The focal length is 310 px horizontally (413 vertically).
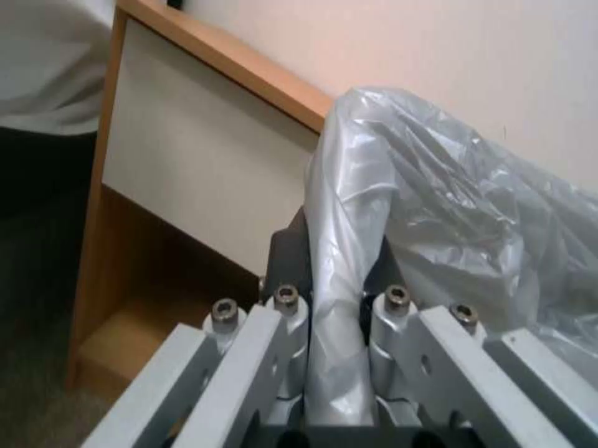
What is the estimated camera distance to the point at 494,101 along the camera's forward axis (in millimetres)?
566

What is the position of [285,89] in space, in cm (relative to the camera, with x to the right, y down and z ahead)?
(-1.3, -9.7, 29.8)

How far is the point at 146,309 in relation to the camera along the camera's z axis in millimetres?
558

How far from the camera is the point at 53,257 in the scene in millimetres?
500

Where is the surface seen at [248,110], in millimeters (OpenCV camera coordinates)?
(-49, -84, 303)

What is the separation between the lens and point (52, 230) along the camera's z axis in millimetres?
473

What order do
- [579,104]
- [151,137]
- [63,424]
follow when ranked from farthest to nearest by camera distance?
[579,104]
[63,424]
[151,137]

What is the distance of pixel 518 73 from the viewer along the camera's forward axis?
1.799 ft

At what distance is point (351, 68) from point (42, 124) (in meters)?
0.498

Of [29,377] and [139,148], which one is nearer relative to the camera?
[139,148]

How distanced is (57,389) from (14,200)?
22.9 centimetres

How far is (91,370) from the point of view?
46.8 centimetres

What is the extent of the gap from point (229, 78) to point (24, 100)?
0.893ft

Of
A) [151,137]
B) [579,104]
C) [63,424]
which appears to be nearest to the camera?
[151,137]

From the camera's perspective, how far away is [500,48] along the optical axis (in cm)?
54.5

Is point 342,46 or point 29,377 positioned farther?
point 342,46

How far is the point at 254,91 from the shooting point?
0.289m

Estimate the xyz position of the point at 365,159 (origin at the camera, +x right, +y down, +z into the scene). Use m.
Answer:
(0.027, -0.019, 0.123)

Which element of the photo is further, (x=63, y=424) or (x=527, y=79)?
(x=527, y=79)

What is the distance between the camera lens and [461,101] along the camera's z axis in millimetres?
577

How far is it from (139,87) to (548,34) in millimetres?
652

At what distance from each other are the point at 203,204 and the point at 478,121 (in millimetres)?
527

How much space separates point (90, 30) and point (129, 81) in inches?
5.66
